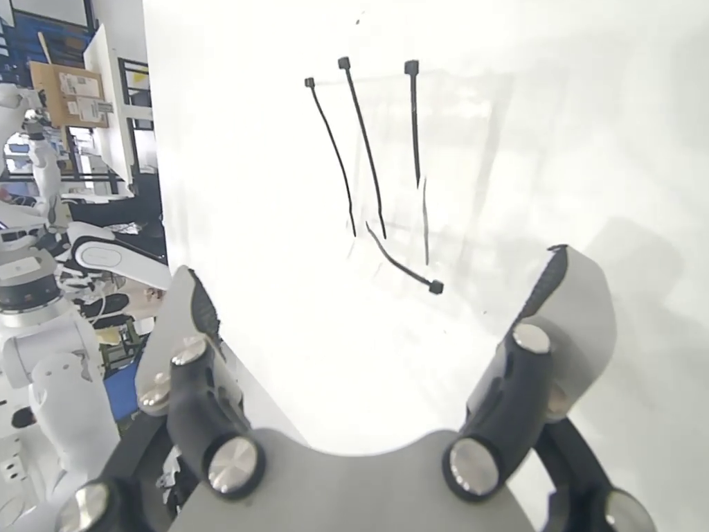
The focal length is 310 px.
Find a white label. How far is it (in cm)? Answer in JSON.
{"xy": [25, 264], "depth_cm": 40.8}
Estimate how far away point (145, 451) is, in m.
0.073
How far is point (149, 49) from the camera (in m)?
0.522
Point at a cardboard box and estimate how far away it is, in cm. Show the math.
Pixel: (74, 92)
Endpoints: (68, 66), (68, 125)
Size in pixels = 125 - 66 = 59 px
Real size ≈ 24.5 cm
Depth = focal length * real size / size in pixels = 310 * 24.5 / 59 = 128.7 cm
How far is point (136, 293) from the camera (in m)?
2.420
